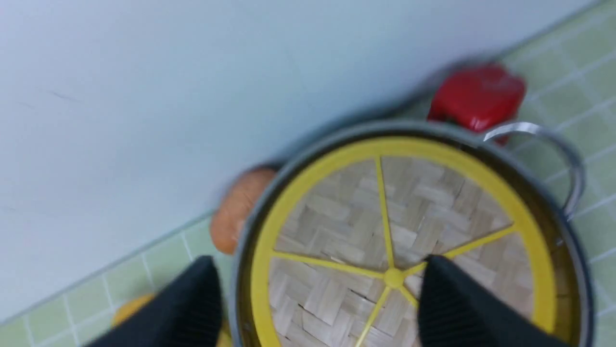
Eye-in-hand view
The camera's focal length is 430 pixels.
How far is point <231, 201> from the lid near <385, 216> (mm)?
Roughly 150 mm

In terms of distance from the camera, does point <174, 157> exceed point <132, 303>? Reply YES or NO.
NO

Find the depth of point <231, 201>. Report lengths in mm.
Roughly 392 mm

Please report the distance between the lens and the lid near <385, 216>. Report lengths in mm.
Roughly 308 mm

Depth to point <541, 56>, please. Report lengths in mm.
Roughly 423 mm

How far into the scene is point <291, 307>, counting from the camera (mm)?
Roughly 317 mm

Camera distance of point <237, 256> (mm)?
Roughly 361 mm

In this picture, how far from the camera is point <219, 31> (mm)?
Roughly 239 mm

